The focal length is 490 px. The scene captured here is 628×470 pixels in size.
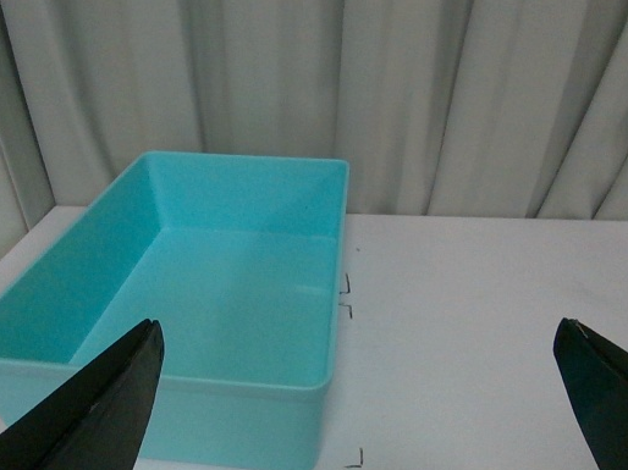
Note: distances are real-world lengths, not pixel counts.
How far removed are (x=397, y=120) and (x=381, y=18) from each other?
107 millimetres

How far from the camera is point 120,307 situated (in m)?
0.48

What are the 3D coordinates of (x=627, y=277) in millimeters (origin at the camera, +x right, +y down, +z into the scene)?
(348, 47, 544)

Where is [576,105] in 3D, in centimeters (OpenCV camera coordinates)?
(27.3, -13.5, 50.5)

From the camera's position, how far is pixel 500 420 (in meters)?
0.39

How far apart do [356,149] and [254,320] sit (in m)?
0.21

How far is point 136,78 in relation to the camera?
493mm

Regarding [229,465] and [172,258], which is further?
[172,258]

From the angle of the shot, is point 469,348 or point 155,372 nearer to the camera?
point 155,372

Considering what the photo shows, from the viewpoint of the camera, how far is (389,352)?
17.45 inches

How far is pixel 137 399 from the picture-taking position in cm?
8.8

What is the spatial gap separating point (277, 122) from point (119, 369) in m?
0.46

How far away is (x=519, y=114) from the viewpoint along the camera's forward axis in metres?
0.50

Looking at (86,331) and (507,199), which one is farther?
(507,199)

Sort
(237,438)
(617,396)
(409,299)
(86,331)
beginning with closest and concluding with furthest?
(617,396)
(237,438)
(86,331)
(409,299)

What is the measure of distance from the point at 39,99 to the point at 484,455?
53.7cm

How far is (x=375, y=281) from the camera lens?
529 millimetres

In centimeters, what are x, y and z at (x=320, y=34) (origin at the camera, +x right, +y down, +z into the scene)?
(0.7, -19.7, 47.2)

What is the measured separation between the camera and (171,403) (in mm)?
298

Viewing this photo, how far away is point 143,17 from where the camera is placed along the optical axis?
454 mm

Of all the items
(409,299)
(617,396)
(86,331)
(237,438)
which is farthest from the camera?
(409,299)

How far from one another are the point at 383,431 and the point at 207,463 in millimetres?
132

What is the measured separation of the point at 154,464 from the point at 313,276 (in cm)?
24.0
